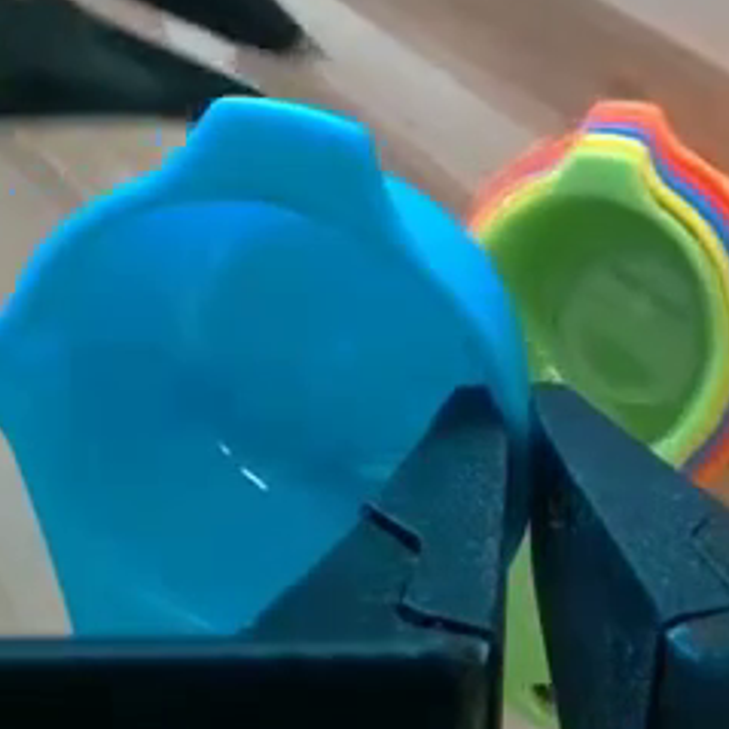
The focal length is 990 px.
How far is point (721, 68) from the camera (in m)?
0.272
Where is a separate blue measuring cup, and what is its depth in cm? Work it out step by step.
Location: (239, 333)
Edge pixels: (32, 497), (452, 220)
Size in the image = √((452 − 32)² + (497 − 220)²) = 503 px
Real size ≈ 6.0 cm
Depth = focal length × real size ÷ size in the image = 990 × 6.0 ÷ 503 = 11.8 cm
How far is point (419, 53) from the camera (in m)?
0.328
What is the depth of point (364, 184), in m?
0.101
